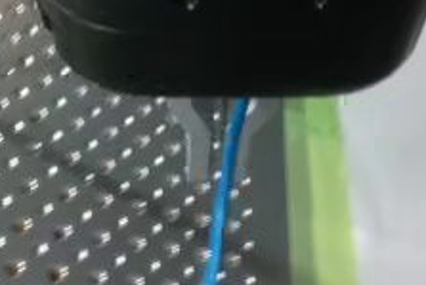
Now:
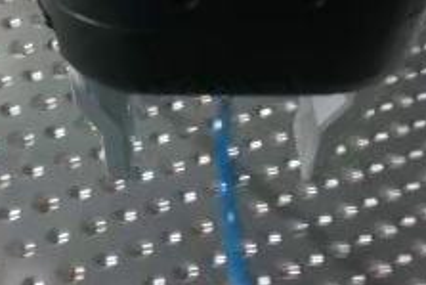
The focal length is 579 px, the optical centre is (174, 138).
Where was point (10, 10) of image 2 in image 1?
out of view
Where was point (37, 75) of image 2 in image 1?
out of view
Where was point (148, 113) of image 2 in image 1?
out of view
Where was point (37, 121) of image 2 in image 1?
out of view
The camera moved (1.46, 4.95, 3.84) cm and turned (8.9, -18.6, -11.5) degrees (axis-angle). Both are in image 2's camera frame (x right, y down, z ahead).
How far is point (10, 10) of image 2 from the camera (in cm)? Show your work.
In image 1: out of view, so can't triangulate
Depth by eye ≈ 26.1 cm
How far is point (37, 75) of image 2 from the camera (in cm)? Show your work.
In image 1: out of view, so can't triangulate
Depth by eye ≈ 24.9 cm
